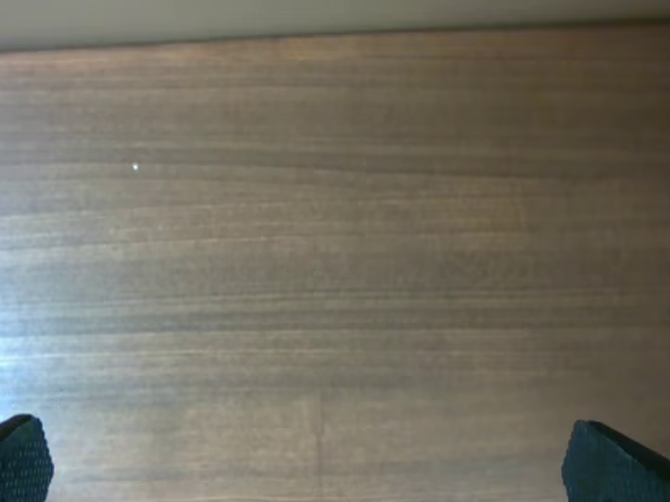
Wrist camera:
Q: I'm trying to tell which is farther from the camera, the point at [94, 338] or the point at [243, 54].
A: the point at [243, 54]
Q: Report the depth value at the point at [2, 40]. (Unit: centimeters)
A: about 41.5 centimetres
Q: what is distance between the point at [427, 184] and the point at [94, 338]
(Unit: centimeters)
A: about 27.7 centimetres
Q: camera to the point at [294, 163] distance pls
(Unit: centimeters)
A: about 42.0 centimetres
Q: The point at [493, 5] is how far from the point at [344, 304] (centimeters)?
A: about 27.9 centimetres
Q: what is distance of the point at [493, 5] to the camera
(Unit: centimeters)
A: about 44.8 centimetres
Q: Give me the direct distance from the point at [294, 163] to the point at [2, 40]. (Unit: centimeters)
A: about 25.9 centimetres
Q: Depth of the point at [344, 304] from the viewer (centimeters)?
A: about 39.7 centimetres
